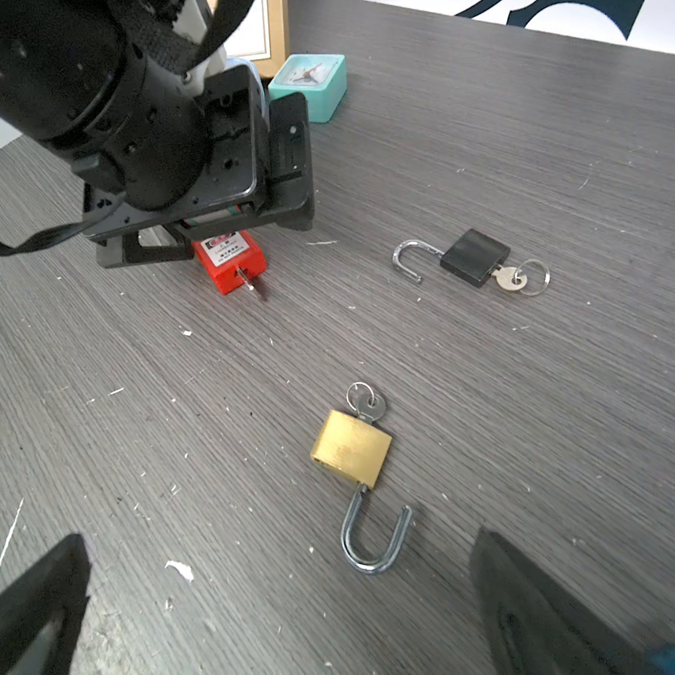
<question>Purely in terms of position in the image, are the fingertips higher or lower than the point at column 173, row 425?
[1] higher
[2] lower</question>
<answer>2</answer>
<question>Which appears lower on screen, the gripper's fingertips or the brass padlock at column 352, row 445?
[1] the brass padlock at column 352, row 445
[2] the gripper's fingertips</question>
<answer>2</answer>
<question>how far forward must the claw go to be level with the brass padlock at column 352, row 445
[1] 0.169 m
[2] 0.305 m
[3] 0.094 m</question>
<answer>3</answer>
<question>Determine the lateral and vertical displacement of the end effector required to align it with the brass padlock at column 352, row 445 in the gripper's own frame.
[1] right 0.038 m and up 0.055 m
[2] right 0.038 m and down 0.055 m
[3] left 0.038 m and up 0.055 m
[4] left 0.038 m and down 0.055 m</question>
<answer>2</answer>
